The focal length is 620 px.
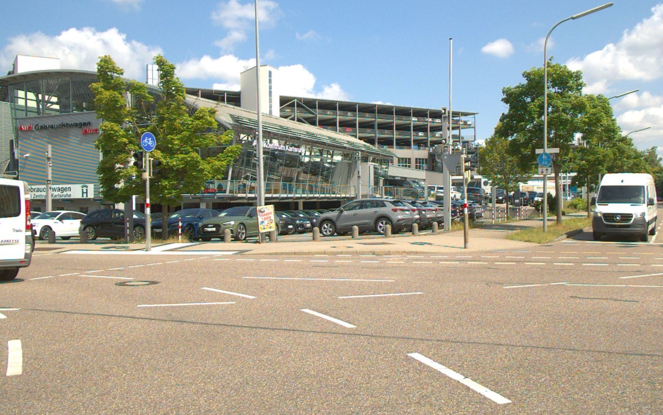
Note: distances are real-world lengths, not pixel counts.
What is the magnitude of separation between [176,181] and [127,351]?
1643cm

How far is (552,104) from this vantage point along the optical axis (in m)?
29.0

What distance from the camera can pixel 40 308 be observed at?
954 cm

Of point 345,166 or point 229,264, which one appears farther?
point 345,166

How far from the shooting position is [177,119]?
2227cm

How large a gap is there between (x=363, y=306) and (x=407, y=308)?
26.3 inches

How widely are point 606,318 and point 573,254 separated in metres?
10.7

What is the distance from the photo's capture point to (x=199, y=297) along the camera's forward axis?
1034 centimetres

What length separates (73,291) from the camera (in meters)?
11.4

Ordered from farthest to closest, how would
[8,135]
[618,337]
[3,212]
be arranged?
[8,135] → [3,212] → [618,337]

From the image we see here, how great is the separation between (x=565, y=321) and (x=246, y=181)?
3681 centimetres

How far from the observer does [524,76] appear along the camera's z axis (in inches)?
1213

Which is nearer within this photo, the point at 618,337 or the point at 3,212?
the point at 618,337

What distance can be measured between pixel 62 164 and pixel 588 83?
39649mm

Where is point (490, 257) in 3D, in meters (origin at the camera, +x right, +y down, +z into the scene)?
(4.49, 1.34, 17.41)

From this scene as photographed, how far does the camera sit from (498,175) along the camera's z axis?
41.3m

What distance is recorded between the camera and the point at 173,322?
8.16m

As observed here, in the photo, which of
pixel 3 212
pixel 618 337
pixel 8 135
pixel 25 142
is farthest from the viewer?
pixel 8 135

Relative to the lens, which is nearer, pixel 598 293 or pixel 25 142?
pixel 598 293

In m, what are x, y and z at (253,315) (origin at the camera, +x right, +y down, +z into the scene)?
(-1.09, 1.43, 8.61)

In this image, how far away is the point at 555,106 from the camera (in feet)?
93.8

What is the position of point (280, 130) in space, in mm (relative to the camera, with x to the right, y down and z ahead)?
(-4140, -5983, 50396)

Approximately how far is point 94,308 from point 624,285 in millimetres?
9329
